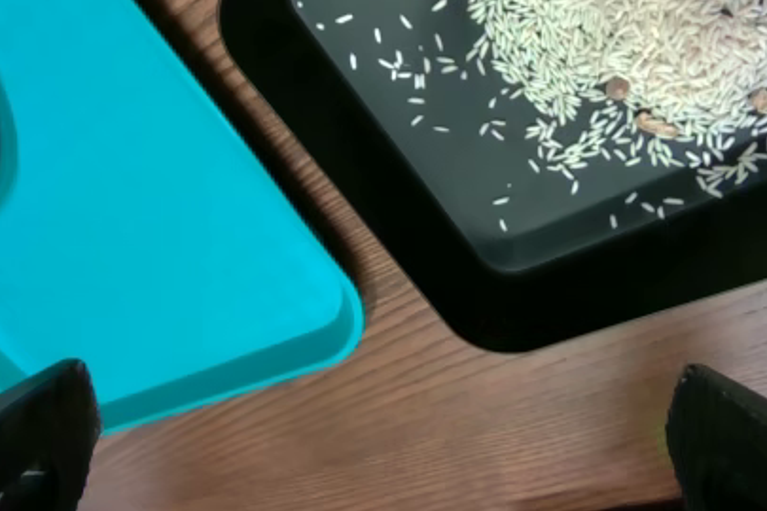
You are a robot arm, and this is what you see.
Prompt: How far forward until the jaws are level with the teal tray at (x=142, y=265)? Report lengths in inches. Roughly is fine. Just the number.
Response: 9

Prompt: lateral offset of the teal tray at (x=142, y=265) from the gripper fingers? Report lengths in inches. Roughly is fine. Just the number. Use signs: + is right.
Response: -5

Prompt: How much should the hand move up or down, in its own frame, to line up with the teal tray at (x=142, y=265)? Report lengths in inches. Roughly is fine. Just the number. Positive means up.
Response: -5

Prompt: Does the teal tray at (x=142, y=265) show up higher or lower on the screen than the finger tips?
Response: higher

